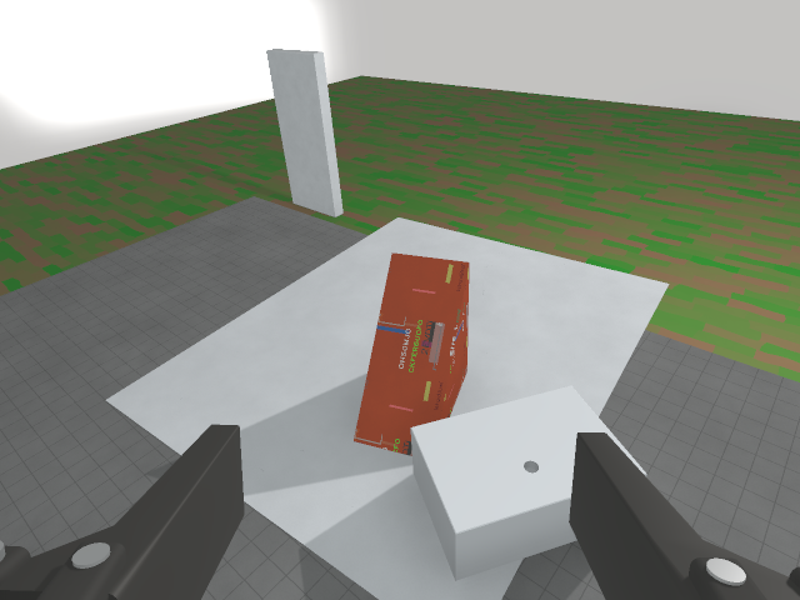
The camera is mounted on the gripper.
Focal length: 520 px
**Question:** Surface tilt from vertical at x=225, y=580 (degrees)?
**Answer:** About 90°.

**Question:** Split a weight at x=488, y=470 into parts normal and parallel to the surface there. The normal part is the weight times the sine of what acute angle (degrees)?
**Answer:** About 90°.

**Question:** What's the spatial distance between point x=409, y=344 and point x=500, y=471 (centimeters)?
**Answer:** About 12 cm.

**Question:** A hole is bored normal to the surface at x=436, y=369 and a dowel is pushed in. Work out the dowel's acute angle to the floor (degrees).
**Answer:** About 43°.

